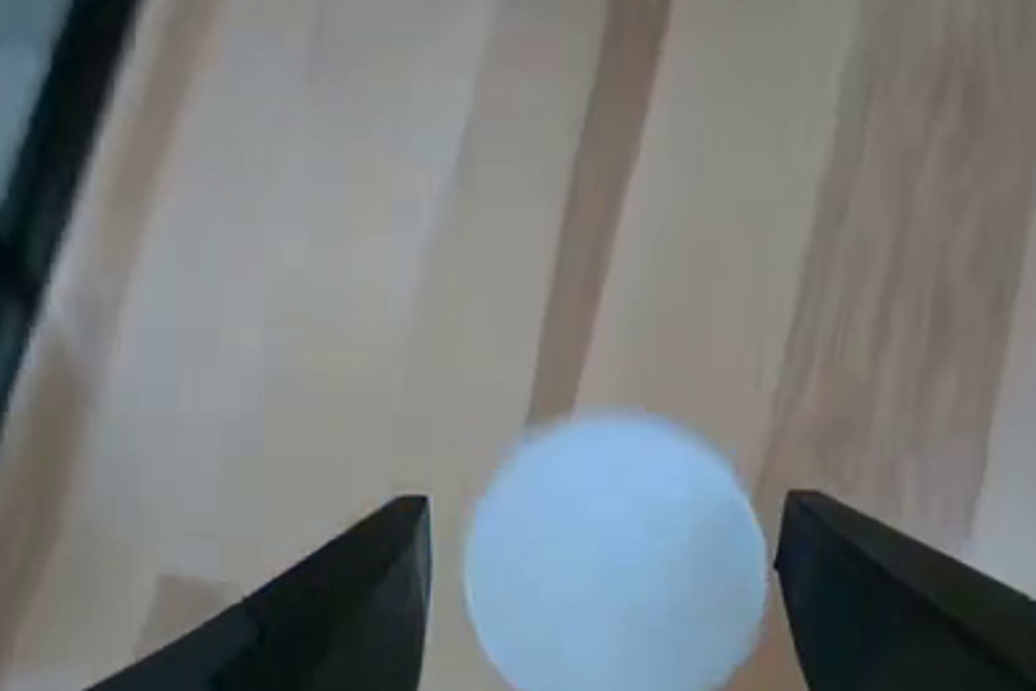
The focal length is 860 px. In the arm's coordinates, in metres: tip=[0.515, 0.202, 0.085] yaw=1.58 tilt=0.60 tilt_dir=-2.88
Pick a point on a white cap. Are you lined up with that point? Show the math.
White cap: at (617, 564)
Spot straight below the gripper: (612, 527)
Offset right in the picture ≈ 0.001 m
Offset up in the picture ≈ -0.004 m
Picture right, in the arm's axes = (cos(yaw), sin(yaw)) = (cos(1.58), sin(1.58)) = (-0.009, 1.000)
Picture up, in the arm's axes = (-sin(yaw), cos(yaw)) = (-1.000, -0.009)
Move = offset right × picture right + offset up × picture up = 0.001 × (-0.009, 1.000) + (-0.004) × (-1.000, -0.009) = (0.004, 0.001) m
Goal = tip + move = (0.515, 0.202) + (0.004, 0.001) = (0.519, 0.203) m
Length of the move = √(0.004² + 0.001²) = 0.004 m
Lined up (within 0.02 m)? 0.004 < 0.02, so yes
